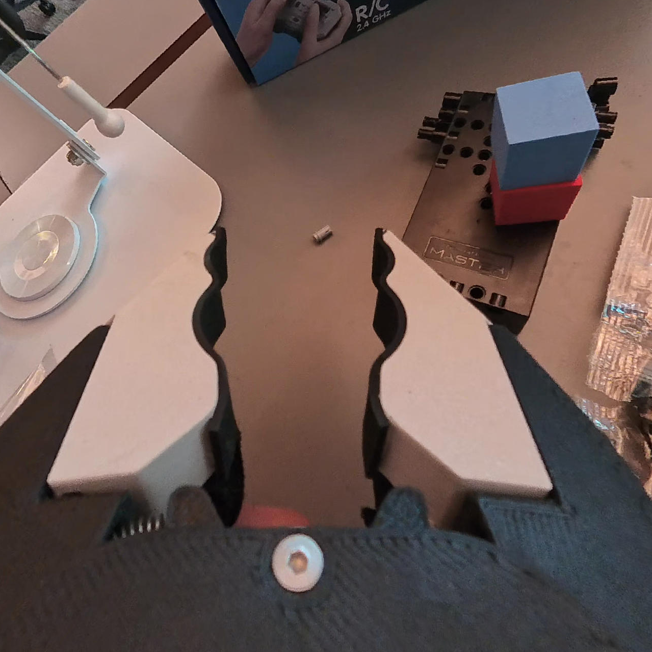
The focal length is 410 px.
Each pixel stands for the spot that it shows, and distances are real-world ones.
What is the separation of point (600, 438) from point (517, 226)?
0.392 feet

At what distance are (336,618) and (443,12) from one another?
0.308 metres

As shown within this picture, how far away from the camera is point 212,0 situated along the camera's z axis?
200 mm

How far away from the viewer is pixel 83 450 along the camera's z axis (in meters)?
0.066

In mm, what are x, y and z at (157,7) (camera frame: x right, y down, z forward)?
(-150, -284, 322)

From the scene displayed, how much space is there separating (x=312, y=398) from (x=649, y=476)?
12.6 cm

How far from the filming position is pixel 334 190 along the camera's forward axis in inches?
8.87

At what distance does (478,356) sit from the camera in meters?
0.087

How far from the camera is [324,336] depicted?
204 mm

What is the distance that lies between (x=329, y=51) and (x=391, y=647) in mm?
302

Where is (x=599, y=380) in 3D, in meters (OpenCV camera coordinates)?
(0.102, 0.018, 0.165)

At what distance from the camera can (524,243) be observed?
0.169m

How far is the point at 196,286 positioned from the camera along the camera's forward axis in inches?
3.98

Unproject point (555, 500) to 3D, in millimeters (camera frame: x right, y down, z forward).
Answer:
(33, 24, 65)

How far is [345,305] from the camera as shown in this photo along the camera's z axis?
20.6cm

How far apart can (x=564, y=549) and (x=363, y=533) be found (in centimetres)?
2.7

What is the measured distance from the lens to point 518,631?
50 millimetres
